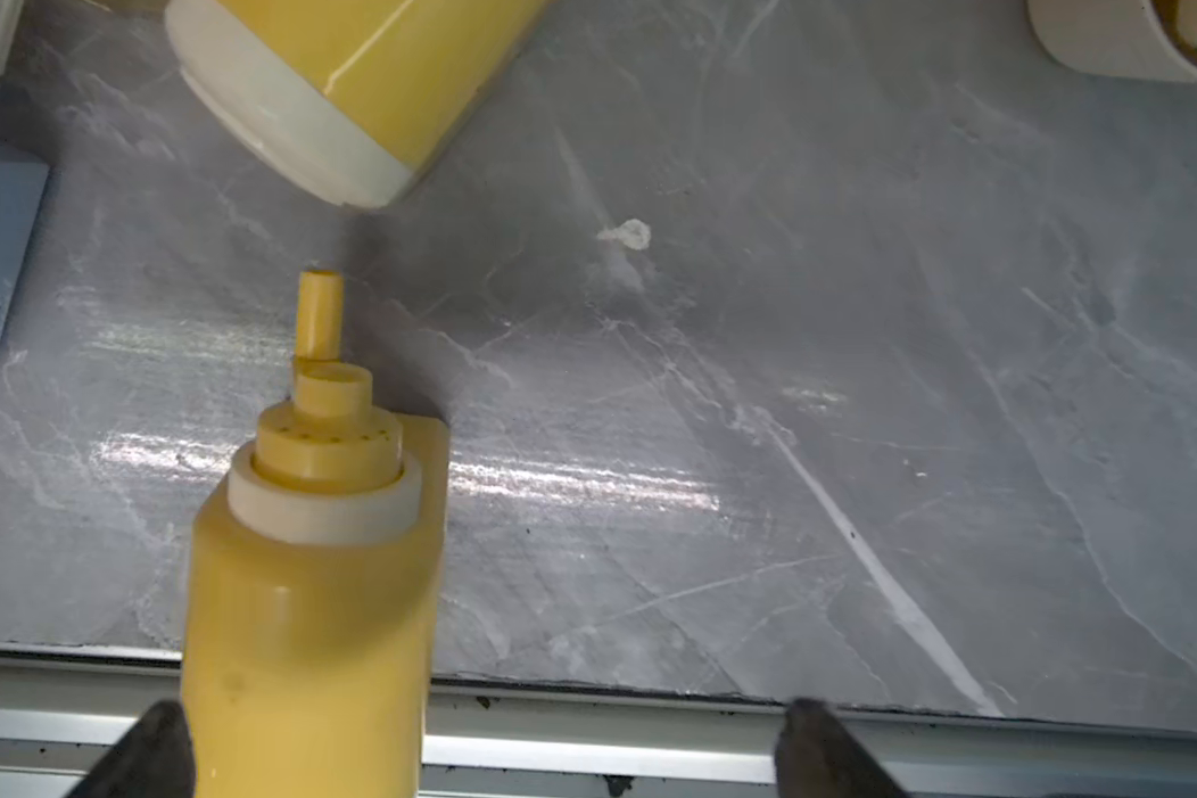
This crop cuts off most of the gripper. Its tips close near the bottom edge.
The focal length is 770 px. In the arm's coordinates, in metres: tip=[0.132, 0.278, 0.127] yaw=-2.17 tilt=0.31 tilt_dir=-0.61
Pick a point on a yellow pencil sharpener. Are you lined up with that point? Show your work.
Yellow pencil sharpener: at (304, 658)
Going straight down, the gripper lands at: (489, 436)
Gap right in the picture: about -0.030 m
Gap up in the picture: about -0.008 m
Picture right, in the arm's axes = (cos(yaw), sin(yaw)) = (cos(-2.17), sin(-2.17)) = (-0.564, -0.826)
Picture up, in the arm's axes = (-sin(yaw), cos(yaw)) = (0.826, -0.564)
Move = gap right * picture right + gap up * picture up = -0.030 * (-0.564, -0.826) + (-0.008) * (0.826, -0.564) = (0.010, 0.029) m
Goal = tip + move = (0.132, 0.278) + (0.010, 0.029) = (0.142, 0.307) m
Distance to move = sqrt(0.010^2 + 0.029^2) = 0.031 m
Lined up (within 0.02 m)? 0.031 >= 0.02, so no
